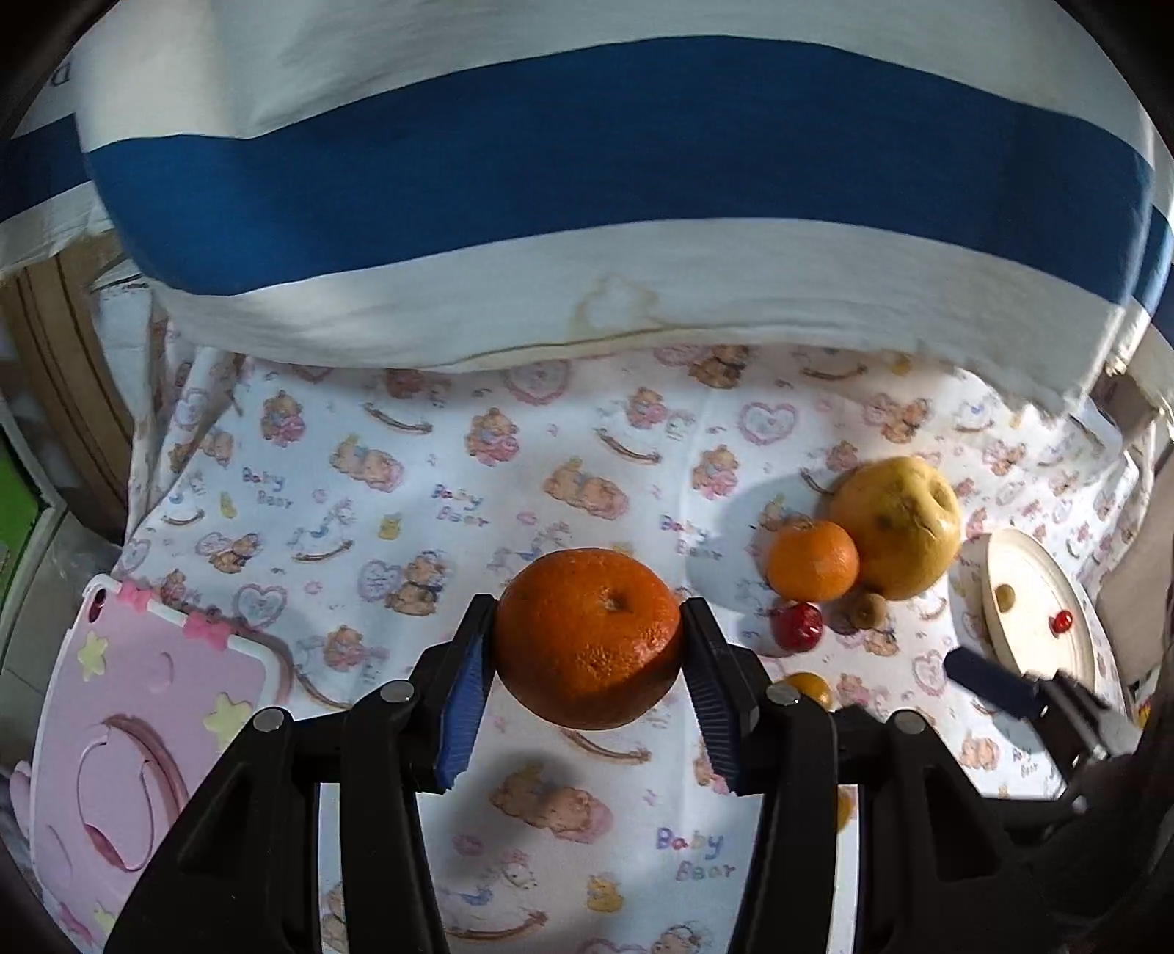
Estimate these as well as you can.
If someone at the camera is told to take the rightmost of the two, which do they pick, the orange located at (588, 641) or the red cherry-like fruit located at (797, 624)? the red cherry-like fruit
Splitting the image down the middle and listing items per half, on which half's list, left or right, does the red cherry-like fruit located at (797, 624) appear? right
With view-space z negative in front of the camera, would the orange located at (588, 641) or the red cherry-like fruit located at (797, 624) have a z of smaller magnitude? Answer the orange located at (588, 641) or the red cherry-like fruit located at (797, 624). the orange
